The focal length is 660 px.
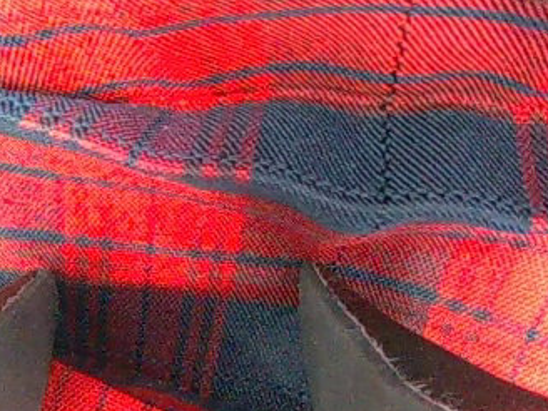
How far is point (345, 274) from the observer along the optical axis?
134 millimetres

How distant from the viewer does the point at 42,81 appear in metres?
0.125

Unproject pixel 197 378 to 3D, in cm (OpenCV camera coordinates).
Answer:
(-1.7, 3.9, 14.9)

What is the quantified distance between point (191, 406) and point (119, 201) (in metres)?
0.047

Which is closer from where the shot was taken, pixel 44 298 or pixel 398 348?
pixel 398 348

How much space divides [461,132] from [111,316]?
8.3cm

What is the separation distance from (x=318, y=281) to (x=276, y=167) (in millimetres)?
23

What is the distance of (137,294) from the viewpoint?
0.143m

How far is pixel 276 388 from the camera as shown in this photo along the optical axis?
14.8cm

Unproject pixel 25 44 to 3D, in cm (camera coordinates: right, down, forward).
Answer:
(-4.7, -3.1, 12.1)

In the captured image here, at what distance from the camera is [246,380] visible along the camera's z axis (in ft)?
0.484

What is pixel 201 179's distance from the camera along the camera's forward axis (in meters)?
0.126

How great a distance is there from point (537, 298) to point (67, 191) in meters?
0.094

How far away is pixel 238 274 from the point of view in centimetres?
13.9

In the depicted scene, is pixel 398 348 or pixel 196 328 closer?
pixel 398 348

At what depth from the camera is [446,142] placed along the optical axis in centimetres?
12.4

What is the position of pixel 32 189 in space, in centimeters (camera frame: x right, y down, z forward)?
(-5.0, -0.3, 13.3)

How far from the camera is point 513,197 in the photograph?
12.2 centimetres

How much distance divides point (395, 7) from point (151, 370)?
9.3 cm
